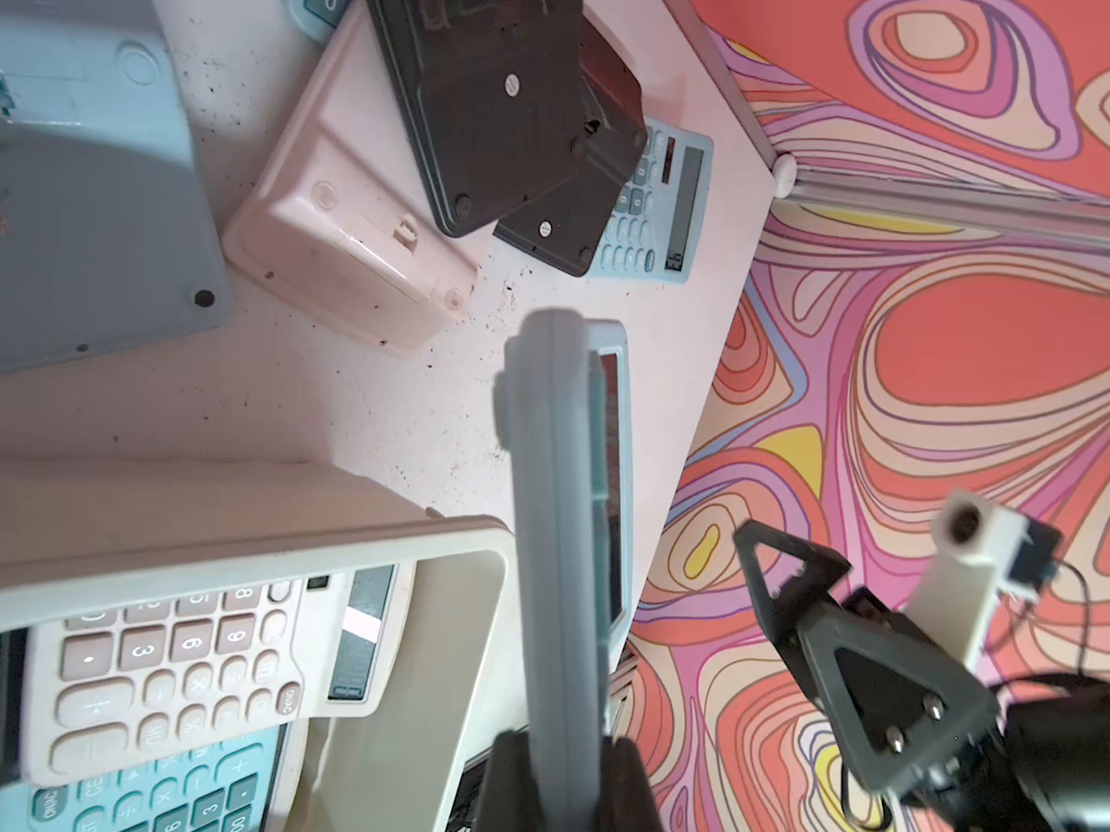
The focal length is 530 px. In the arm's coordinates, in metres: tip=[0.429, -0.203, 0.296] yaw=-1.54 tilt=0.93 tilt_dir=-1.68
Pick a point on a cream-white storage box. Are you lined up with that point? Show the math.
Cream-white storage box: pixel (172, 559)
Where the gripper would land if lowered straight down: (106, 373)
Error right in the image ≈ -0.025 m, after correcting for the viewing angle (in raw pixels, the point is right of the landing spot)
Error up in the image ≈ -0.009 m
Image right, in the arm's axes = (cos(yaw), sin(yaw)) = (cos(-1.54), sin(-1.54)) = (0.031, -1.000)
Image up, in the arm's axes = (-sin(yaw), cos(yaw)) = (1.000, 0.031)
Move = error right × image right + error up × image up = -0.025 × (0.031, -1.000) + (-0.009) × (1.000, 0.031) = (-0.010, 0.025) m
Target = tip + move = (0.429, -0.203) + (-0.010, 0.025) = (0.419, -0.178) m
Length of the move = √((-0.010)² + 0.025²) = 0.027 m
Lined up (within 0.02 m)? 0.027 ≥ 0.02, so no
